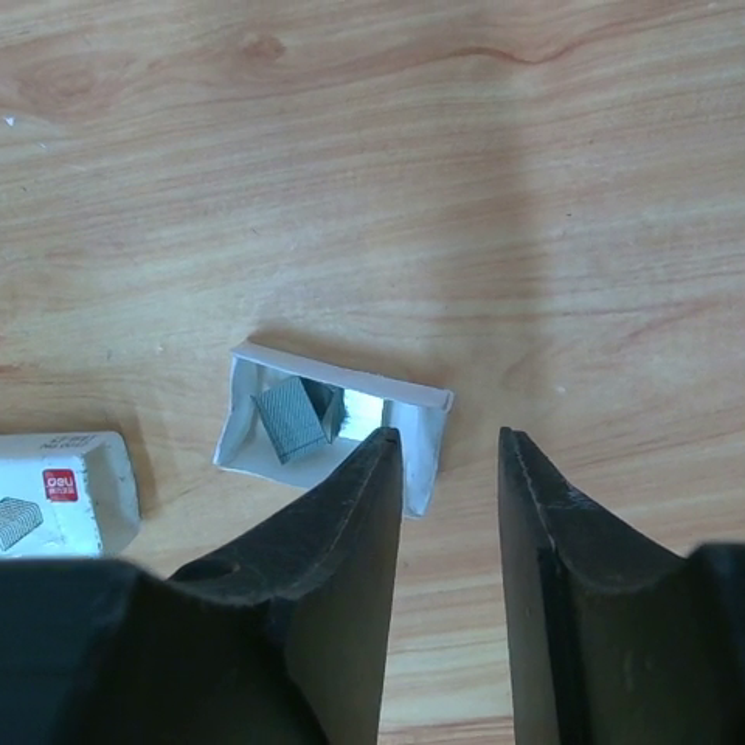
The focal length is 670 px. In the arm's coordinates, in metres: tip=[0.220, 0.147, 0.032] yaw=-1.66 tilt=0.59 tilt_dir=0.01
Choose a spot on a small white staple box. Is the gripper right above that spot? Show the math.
Small white staple box: at (5, 495)
Spot straight below the gripper: (430, 425)
Offset right in the picture ≈ -0.106 m
Offset up in the picture ≈ -0.017 m
Picture right, in the arm's axes = (cos(yaw), sin(yaw)) = (cos(-1.66), sin(-1.66)) = (-0.089, -0.996)
Picture up, in the arm's axes = (-sin(yaw), cos(yaw)) = (0.996, -0.089)
Move = offset right · picture right + offset up · picture up = -0.106 · (-0.089, -0.996) + (-0.017) · (0.996, -0.089) = (-0.007, 0.107) m
New position = tip + move = (0.220, 0.147) + (-0.007, 0.107) = (0.213, 0.254) m
Distance to move = √((-0.007)² + 0.107²) = 0.107 m
Lined up (within 0.02 m)? 0.107 ≥ 0.02, so no
